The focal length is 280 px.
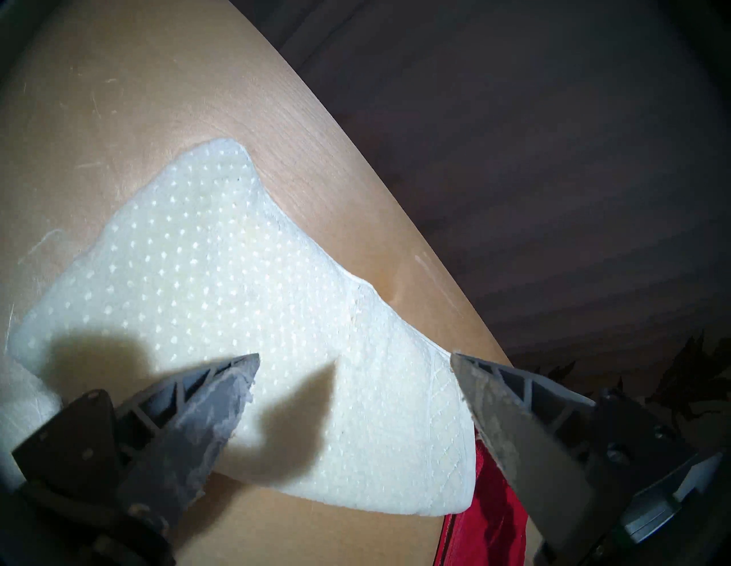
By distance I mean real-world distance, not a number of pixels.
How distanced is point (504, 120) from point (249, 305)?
2.695 ft

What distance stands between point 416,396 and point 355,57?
827 mm

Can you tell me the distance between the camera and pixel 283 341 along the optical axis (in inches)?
6.52

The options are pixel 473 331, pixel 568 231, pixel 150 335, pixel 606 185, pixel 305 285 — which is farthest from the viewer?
pixel 568 231

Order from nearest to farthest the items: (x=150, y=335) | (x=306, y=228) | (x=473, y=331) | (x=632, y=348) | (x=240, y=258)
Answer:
(x=150, y=335)
(x=240, y=258)
(x=306, y=228)
(x=473, y=331)
(x=632, y=348)

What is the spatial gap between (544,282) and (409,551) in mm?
1027

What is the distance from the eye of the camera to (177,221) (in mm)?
138

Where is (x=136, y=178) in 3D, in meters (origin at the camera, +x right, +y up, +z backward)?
(-0.133, 0.061, -0.144)

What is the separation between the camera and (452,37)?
57.8 cm

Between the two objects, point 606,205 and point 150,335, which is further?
point 606,205

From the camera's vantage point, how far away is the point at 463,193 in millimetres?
871

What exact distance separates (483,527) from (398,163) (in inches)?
35.56

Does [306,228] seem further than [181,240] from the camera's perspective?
Yes

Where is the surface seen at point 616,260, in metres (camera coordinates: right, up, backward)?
(0.859, 0.072, -0.808)

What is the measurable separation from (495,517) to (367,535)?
26.0 centimetres

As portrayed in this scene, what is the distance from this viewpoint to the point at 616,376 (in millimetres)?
1178

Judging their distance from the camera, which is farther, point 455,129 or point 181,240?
point 455,129

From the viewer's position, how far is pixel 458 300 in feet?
1.367

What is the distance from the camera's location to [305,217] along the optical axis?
23.6 cm

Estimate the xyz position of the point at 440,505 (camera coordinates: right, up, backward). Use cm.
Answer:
(7.1, -19.9, -21.9)

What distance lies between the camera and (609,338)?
40.99 inches

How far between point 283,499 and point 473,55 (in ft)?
2.894

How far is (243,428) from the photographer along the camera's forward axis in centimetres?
13.7
